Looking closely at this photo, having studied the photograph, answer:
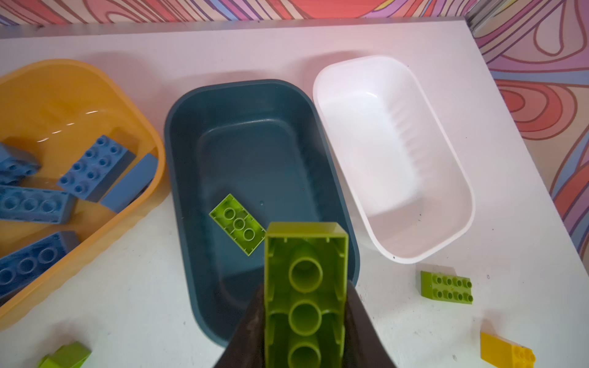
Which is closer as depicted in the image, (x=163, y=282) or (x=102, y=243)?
(x=102, y=243)

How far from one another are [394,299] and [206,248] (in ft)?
0.827

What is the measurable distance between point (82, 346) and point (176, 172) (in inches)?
7.39

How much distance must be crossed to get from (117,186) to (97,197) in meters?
0.044

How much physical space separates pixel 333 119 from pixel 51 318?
0.389 meters

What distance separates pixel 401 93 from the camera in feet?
1.026

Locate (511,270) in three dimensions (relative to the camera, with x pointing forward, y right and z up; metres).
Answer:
(0.330, 0.345, -0.135)

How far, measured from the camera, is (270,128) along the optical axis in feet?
0.963

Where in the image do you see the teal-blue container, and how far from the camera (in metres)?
[178, 133], 0.221 metres

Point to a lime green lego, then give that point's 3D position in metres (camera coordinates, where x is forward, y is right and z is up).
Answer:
(305,254), at (0.071, 0.003, -0.024)

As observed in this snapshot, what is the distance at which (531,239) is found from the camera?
352 millimetres

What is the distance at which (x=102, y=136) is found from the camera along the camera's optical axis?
0.230 meters

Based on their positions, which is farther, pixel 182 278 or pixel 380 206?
pixel 380 206

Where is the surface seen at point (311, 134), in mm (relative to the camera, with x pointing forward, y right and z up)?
(257, 19, 54)

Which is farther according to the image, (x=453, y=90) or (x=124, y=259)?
(x=453, y=90)

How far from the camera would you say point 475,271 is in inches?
12.44

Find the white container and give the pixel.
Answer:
(318, 95)

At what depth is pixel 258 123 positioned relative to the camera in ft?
0.952

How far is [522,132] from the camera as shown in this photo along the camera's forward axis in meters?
0.458

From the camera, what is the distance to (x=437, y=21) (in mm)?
436

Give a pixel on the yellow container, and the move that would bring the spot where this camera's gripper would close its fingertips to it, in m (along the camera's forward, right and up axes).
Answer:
(80,83), offset (0.123, -0.228, 0.147)
